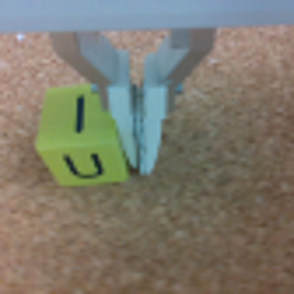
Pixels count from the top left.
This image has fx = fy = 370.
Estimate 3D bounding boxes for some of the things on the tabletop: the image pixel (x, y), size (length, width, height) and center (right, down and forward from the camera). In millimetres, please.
1. yellow-green letter cube: [78, 141]; [44, 40, 25]; [-33, -6, 183] mm

